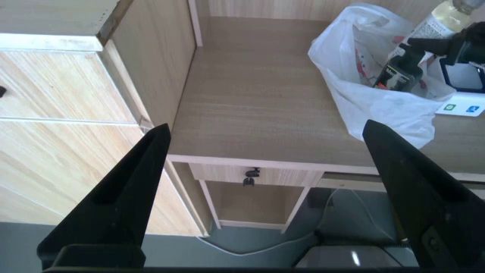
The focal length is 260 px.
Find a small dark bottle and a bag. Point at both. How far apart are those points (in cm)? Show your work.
Small dark bottle: at (402, 74), depth ~ 46.2 cm
Bag: at (352, 46), depth ~ 57.4 cm
Offset in the image plane ~ 10.2 cm
Depth offset = 57.4 - 46.2 = 11.2 cm
Distance = sqrt(offset in the image plane**2 + depth offset**2) = sqrt(10.2**2 + 11.2**2) = 15.1 cm
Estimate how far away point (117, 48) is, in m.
0.29
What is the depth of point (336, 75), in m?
0.48
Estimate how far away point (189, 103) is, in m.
0.54
